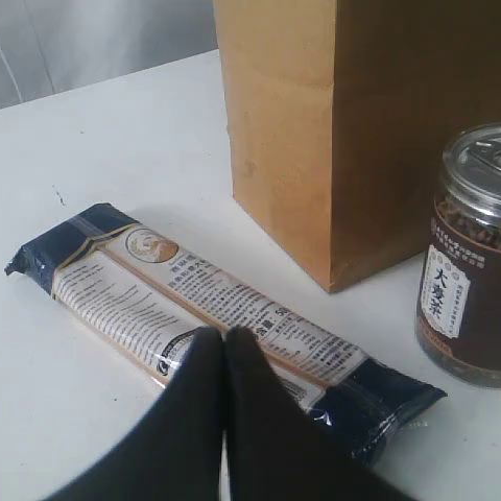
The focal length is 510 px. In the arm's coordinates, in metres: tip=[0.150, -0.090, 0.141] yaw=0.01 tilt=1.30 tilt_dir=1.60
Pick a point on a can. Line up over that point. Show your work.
Can: pixel (496, 255)
Spot straight below the gripper: below the image
Offset right in the image: about 0.114 m
Offset up in the image: about 0.095 m
Image right, in the arm's axes = (cos(yaw), sin(yaw)) = (cos(0.01), sin(0.01)) = (1.000, 0.010)
Image up, in the arm's axes = (-sin(yaw), cos(yaw)) = (-0.010, 1.000)
Move = offset right * image right + offset up * image up = 0.114 * (1.000, 0.010) + 0.095 * (-0.010, 1.000) = (0.113, 0.096) m
Goal = tip + move = (0.150, -0.090) + (0.113, 0.096) = (0.263, 0.006) m
Distance to move = sqrt(0.113^2 + 0.096^2) = 0.148 m
Lined up before moving (within 0.02 m)? 0.148 >= 0.02, so no
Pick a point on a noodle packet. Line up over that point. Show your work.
Noodle packet: pixel (209, 308)
Spot straight below the gripper: below the image
Offset right in the image: about -0.017 m
Offset up in the image: about 0.142 m
Image right, in the arm's axes = (cos(yaw), sin(yaw)) = (cos(0.01), sin(0.01)) = (1.000, 0.010)
Image up, in the arm's axes = (-sin(yaw), cos(yaw)) = (-0.010, 1.000)
Move = offset right * image right + offset up * image up = -0.017 * (1.000, 0.010) + 0.142 * (-0.010, 1.000) = (-0.018, 0.142) m
Goal = tip + move = (0.150, -0.090) + (-0.018, 0.142) = (0.132, 0.052) m
Distance to move = sqrt((-0.018)^2 + 0.142^2) = 0.143 m
Lined up before moving (within 0.02 m)? 0.143 >= 0.02, so no
